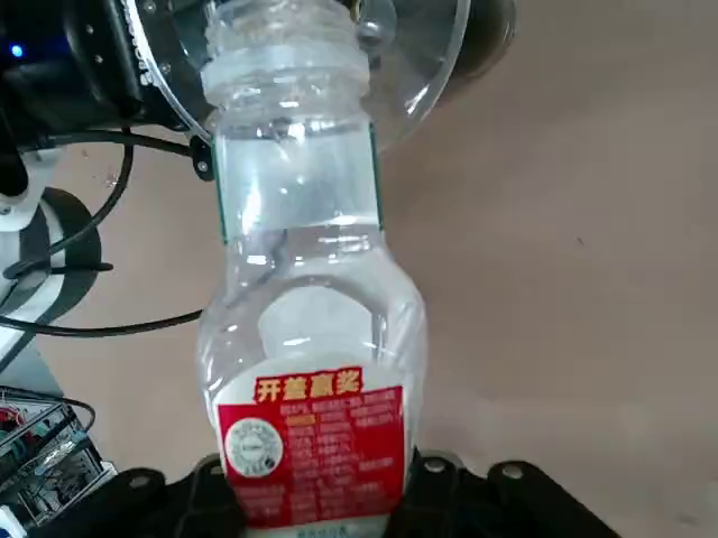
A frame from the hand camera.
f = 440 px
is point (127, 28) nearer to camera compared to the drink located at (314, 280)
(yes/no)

No.

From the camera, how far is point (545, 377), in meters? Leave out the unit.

0.559

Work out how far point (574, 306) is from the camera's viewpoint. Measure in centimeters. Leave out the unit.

50.6

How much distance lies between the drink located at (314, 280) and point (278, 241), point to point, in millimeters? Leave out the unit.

13

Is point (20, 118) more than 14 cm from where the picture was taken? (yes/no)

Yes.

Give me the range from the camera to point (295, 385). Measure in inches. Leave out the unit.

3.6

